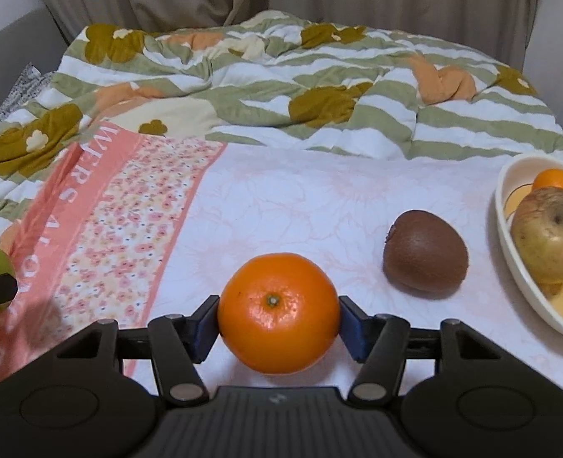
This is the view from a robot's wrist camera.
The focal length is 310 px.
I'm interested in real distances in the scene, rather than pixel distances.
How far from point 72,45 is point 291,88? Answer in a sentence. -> The 3D distance between point 291,88 and point 72,45 comes to 80.2 cm.
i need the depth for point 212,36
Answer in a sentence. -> The picture puts point 212,36 at a depth of 87.2 cm.
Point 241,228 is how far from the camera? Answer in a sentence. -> Point 241,228 sits 25.1 cm from the camera.
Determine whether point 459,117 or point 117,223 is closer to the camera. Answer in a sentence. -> Checking point 459,117 against point 117,223, the one with less depth is point 117,223.
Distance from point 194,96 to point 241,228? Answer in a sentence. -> The distance of point 241,228 from point 194,96 is about 61.0 cm.
